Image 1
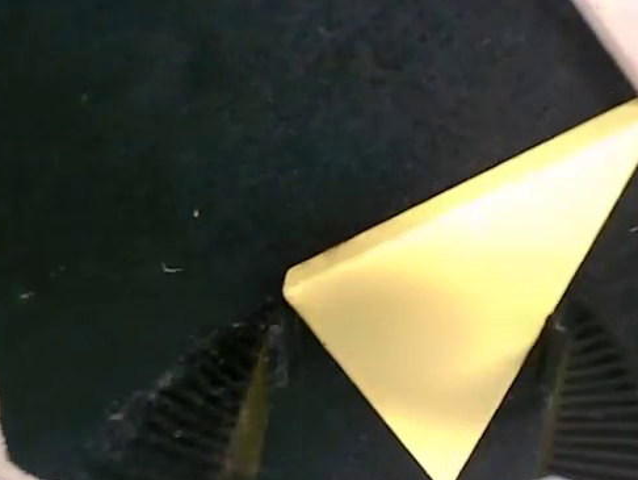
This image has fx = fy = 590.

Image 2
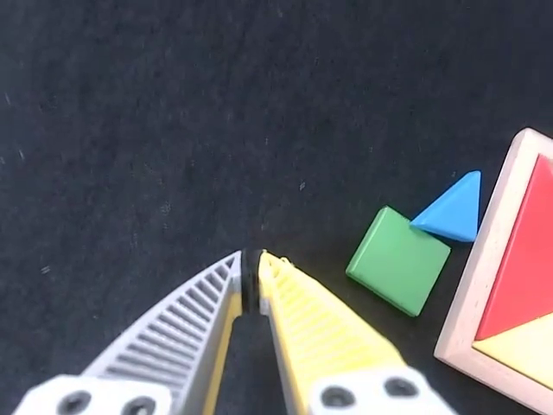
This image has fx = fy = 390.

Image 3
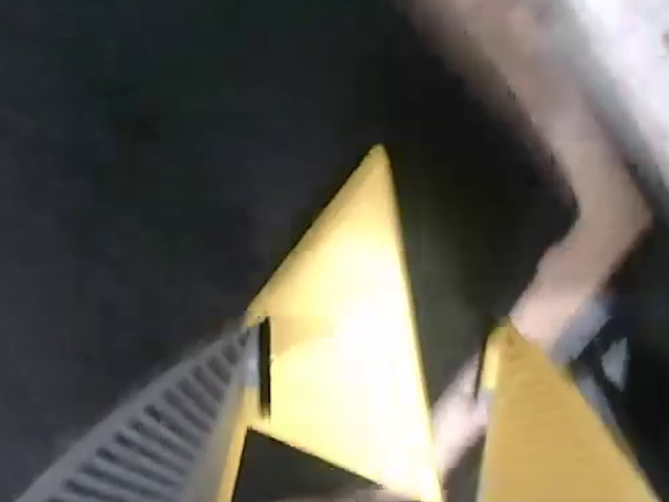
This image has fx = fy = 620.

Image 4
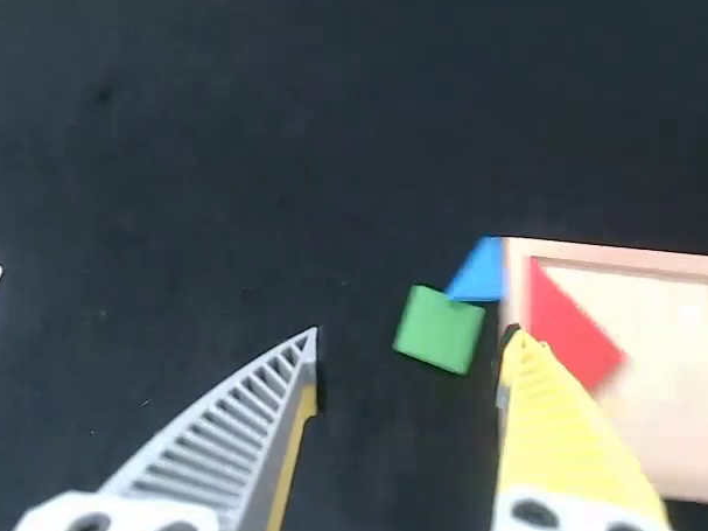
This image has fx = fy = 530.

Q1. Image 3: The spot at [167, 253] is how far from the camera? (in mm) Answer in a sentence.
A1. Its depth is about 121 mm.

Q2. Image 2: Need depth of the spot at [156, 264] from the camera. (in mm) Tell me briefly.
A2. Looks like 168 mm.

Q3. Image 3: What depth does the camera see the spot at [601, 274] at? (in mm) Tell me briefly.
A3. Roughly 126 mm from the viewpoint.

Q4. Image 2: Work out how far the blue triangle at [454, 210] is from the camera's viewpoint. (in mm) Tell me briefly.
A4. Estimated at 181 mm.

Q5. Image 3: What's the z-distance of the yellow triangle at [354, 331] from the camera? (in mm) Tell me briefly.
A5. Looks like 128 mm.

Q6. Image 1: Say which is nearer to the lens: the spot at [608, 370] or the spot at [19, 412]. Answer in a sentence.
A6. The spot at [608, 370] is closer.

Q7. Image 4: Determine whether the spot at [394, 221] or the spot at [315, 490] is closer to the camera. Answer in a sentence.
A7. The spot at [315, 490] is nearer the lens.

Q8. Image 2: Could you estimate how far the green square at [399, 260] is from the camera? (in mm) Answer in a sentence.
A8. The camera is 170 mm from the green square at [399, 260].

